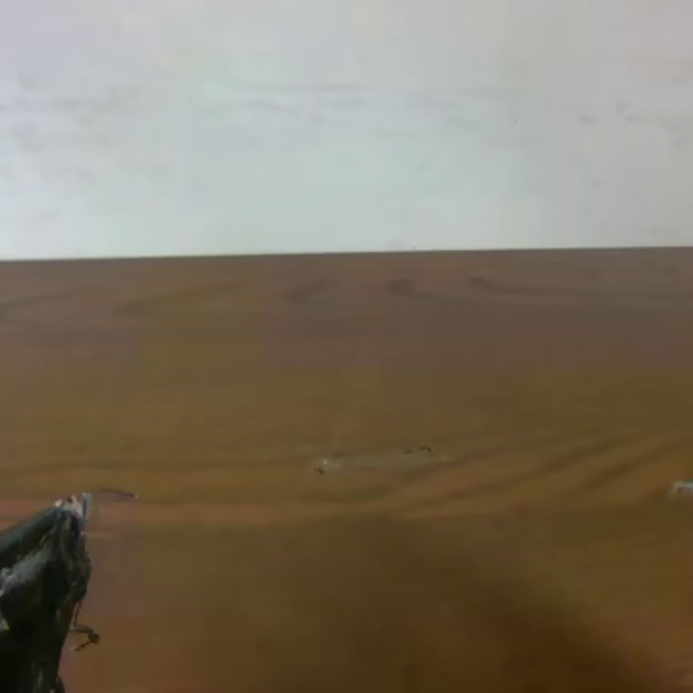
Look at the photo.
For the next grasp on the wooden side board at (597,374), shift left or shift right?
Right
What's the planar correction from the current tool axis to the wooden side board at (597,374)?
Right: 15.7 centimetres, down: 13.8 centimetres
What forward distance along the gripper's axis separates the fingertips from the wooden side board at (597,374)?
~33.4 centimetres
